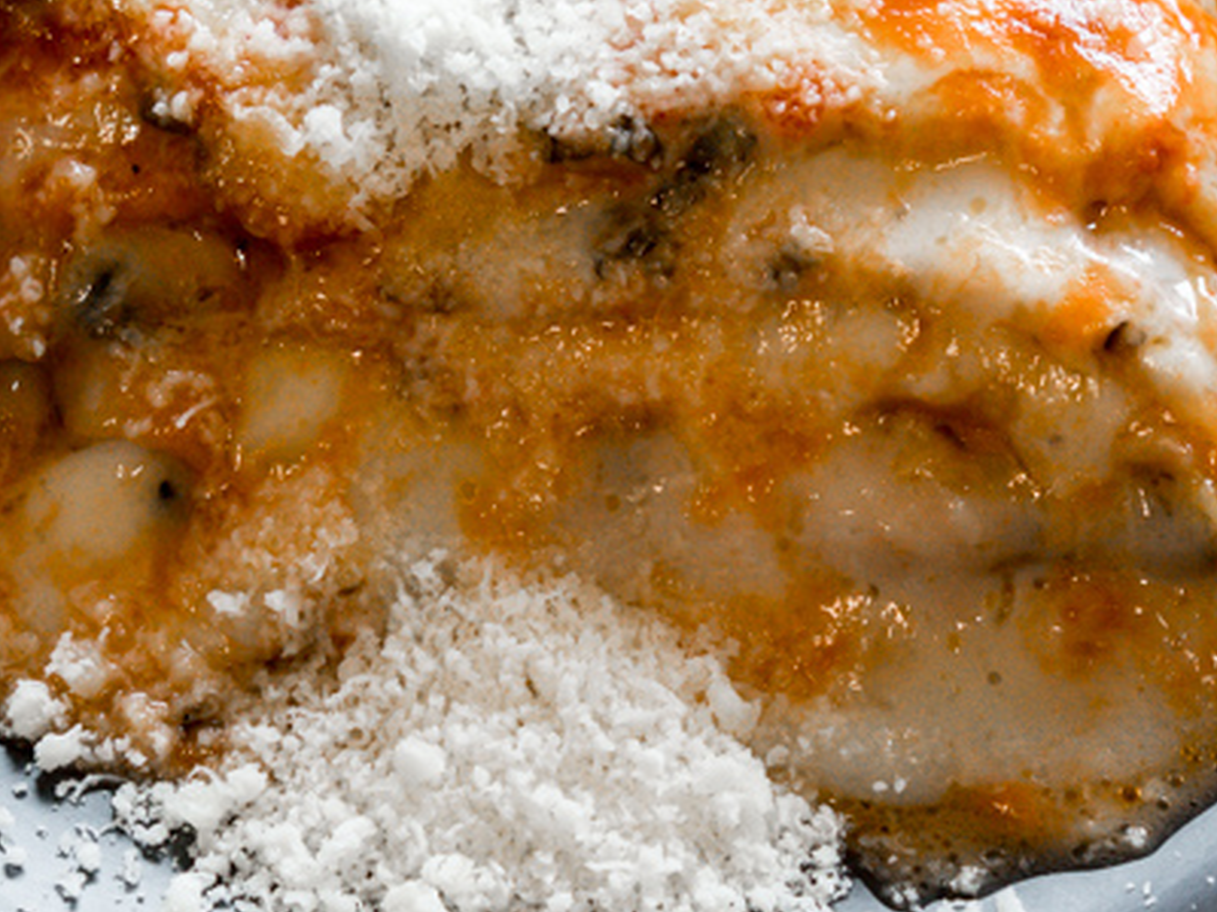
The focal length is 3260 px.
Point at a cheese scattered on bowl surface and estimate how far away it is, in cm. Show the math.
Pixel: (500, 788)
Endpoints: (129, 788), (838, 822)
Size in pixels = √((838 − 129)² + (822 − 788)²) = 710 px
True size ≈ 5.0 cm
Depth = focal length × true size / size in pixels = 3260 × 5.0 / 710 = 23.0 cm
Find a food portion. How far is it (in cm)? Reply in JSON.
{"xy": [600, 144], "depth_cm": 23.4}
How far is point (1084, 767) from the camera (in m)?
0.236
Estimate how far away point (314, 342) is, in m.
0.244
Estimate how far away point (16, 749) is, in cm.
23.7
